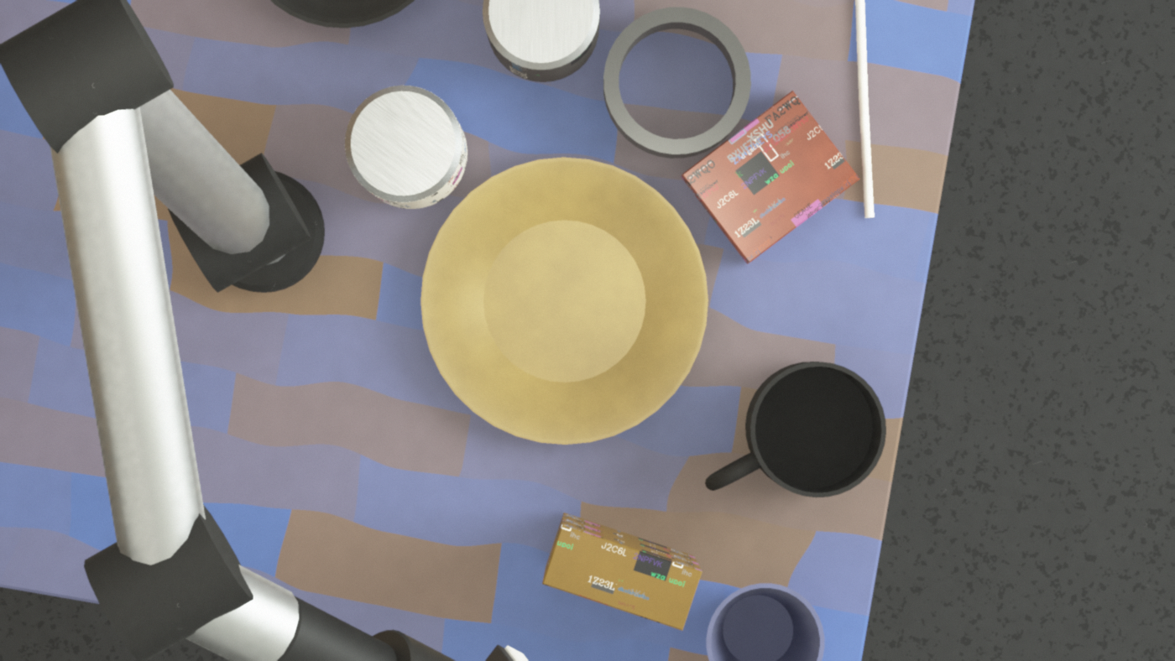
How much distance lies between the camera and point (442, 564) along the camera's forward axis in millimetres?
2356

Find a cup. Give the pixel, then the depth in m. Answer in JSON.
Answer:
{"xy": [765, 627], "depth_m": 2.352}

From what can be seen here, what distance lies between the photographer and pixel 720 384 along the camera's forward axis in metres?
2.357

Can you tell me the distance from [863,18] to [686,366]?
0.848 ft

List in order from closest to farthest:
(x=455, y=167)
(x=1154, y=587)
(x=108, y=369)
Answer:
(x=108, y=369)
(x=455, y=167)
(x=1154, y=587)

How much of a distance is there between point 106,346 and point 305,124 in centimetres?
58.8

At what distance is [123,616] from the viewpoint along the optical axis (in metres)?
1.825

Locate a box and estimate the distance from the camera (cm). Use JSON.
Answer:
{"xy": [770, 177], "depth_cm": 233.0}

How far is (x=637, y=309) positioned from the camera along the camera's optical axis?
2353 millimetres

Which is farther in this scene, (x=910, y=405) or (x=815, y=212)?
(x=910, y=405)

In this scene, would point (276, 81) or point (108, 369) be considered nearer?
point (108, 369)

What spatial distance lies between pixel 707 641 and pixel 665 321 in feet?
0.736

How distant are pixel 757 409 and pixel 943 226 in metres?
0.772

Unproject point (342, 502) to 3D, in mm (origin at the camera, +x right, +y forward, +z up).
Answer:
(-162, 2356, -113)

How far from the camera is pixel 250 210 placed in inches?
82.82

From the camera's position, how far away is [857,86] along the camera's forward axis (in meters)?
2.358

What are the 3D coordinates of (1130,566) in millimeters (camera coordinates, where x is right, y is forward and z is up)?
(459, 3014, -200)

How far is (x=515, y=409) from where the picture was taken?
7.686 ft

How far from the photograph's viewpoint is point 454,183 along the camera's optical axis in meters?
2.316
